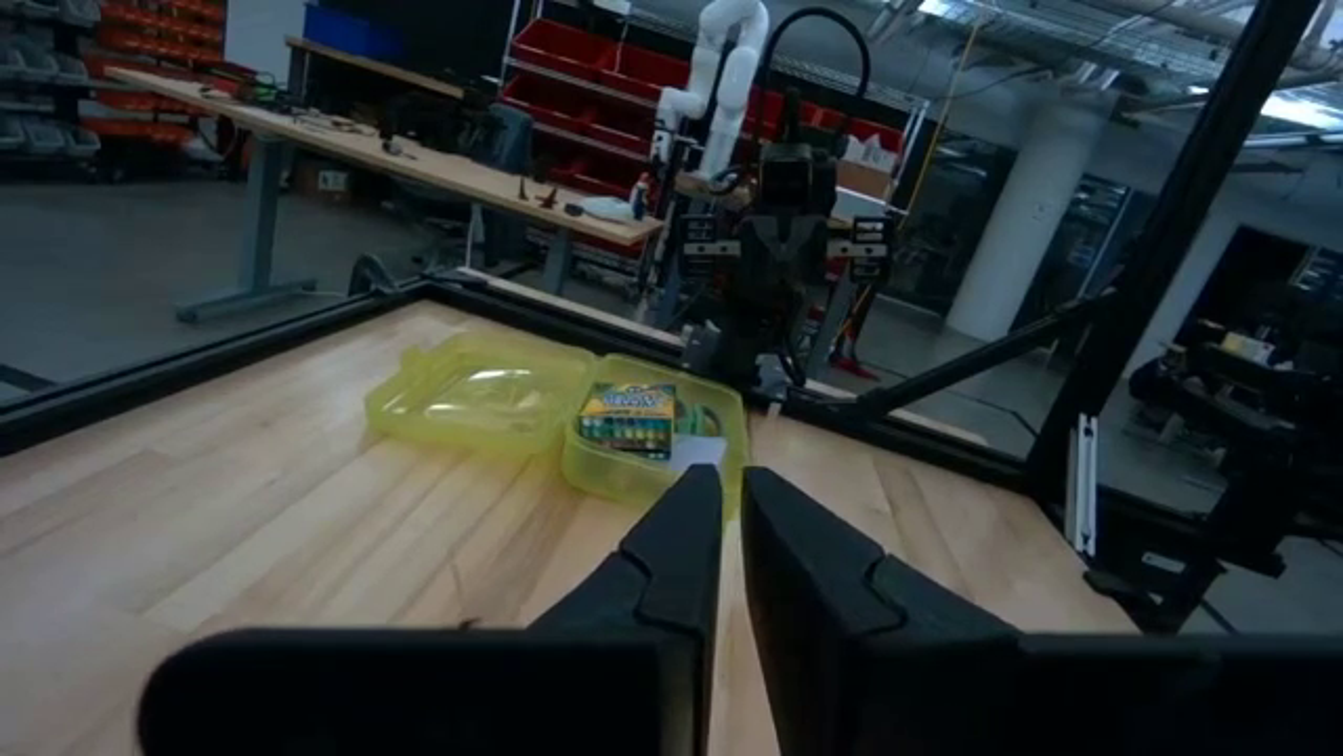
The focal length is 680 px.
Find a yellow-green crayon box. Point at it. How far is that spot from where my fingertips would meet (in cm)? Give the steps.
Where the fingertips would meet: at (739, 504), depth ≈ 11.0 cm
Yellow-green crayon box: at (626, 416), depth ≈ 54.0 cm
Ahead = object depth - fingertip depth = 54.0 - 11.0 = 43.0 cm
Right of the fingertips ≈ -5.0 cm
Down from the fingertips ≈ 0.6 cm
Total distance = √(ahead² + right² + down²) = √(43.0² + (-5.0)² + 0.6²) = 43.3 cm
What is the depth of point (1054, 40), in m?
4.463
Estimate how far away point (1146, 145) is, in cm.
471.5
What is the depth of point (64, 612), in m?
0.284
